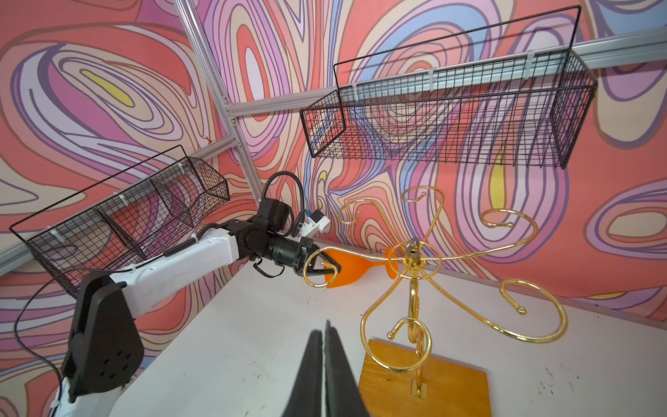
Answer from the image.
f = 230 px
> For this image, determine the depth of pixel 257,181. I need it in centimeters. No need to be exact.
90 cm
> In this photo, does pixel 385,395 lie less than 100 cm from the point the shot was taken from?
yes
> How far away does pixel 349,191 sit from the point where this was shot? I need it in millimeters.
717 mm
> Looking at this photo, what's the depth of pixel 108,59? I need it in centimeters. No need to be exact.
53 cm
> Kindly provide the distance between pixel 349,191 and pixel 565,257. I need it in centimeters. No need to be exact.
51 cm
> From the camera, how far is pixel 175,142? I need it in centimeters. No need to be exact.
67 cm
